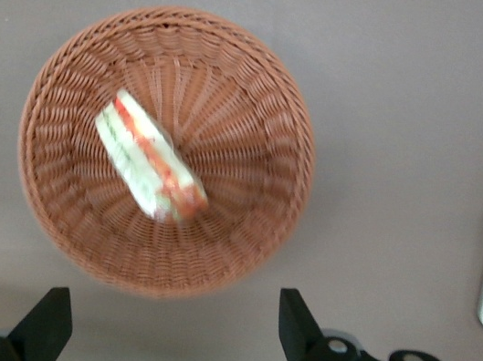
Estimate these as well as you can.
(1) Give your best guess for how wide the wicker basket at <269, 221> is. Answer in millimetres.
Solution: ~291 mm
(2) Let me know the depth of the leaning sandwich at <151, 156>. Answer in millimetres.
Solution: ~306 mm
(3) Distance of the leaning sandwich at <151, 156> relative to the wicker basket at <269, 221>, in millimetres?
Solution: ~150 mm
